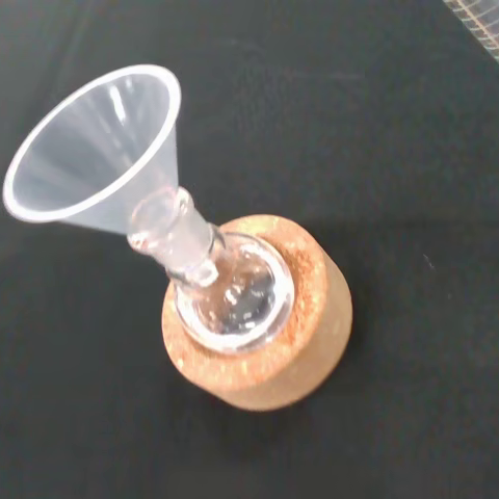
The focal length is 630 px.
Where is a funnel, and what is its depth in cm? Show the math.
Position in the image: (94, 166)
Edge pixels: (48, 114), (291, 280)
Apparent size = sqrt((291 - 48)^2 + (280 - 114)^2) = 294 px
Actual size ≈ 11.2 cm
Distance from the camera = focal length * actual size / apparent size = 630 * 11.2 / 294 = 24.0 cm
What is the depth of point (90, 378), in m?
0.328
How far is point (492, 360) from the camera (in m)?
0.235
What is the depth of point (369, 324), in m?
0.266
